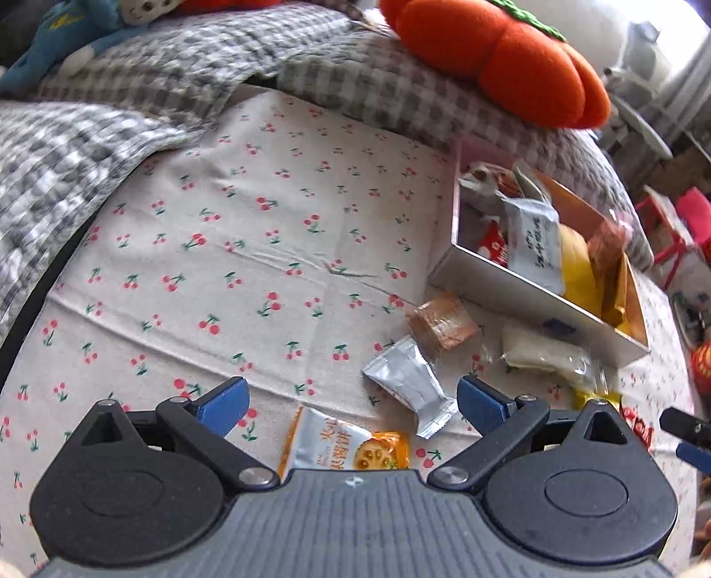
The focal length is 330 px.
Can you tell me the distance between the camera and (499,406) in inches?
3.83

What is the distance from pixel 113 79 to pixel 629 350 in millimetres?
616

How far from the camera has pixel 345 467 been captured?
0.526 ft

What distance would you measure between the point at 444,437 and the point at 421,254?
144mm

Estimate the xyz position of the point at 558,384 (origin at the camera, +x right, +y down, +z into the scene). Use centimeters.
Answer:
(17.3, 6.8, 23.4)

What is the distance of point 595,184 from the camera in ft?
1.15

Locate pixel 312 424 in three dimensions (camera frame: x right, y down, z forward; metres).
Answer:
(-0.022, 0.065, 0.169)

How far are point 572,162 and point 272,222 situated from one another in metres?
0.39

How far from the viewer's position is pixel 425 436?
18.0 cm

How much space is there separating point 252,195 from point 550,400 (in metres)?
0.29

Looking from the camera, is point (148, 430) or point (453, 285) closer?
point (148, 430)

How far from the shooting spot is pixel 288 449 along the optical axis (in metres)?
0.17

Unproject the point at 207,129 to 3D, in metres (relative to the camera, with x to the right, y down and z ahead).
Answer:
(-0.134, -0.160, 0.253)

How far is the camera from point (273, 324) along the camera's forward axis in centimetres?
20.4

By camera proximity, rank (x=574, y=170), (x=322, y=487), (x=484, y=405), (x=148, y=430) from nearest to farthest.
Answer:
(x=322, y=487) → (x=148, y=430) → (x=484, y=405) → (x=574, y=170)

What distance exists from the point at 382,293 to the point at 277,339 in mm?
82

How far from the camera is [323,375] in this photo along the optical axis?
19.6 centimetres

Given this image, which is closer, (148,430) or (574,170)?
(148,430)

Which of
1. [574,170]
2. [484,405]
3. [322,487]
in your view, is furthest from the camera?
[574,170]

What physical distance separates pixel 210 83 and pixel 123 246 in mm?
181

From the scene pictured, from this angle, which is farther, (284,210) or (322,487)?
(284,210)

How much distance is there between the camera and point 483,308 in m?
0.25

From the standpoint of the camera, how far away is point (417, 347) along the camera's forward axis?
8.09 inches
